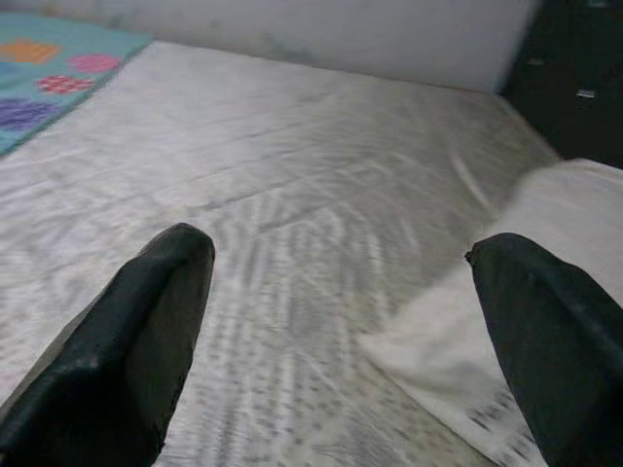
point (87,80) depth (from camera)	1008 millimeters
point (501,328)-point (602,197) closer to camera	point (501,328)
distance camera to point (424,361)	465 millimeters
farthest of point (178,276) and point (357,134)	point (357,134)
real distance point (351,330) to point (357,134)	611 millimeters
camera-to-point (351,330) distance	550 millimeters
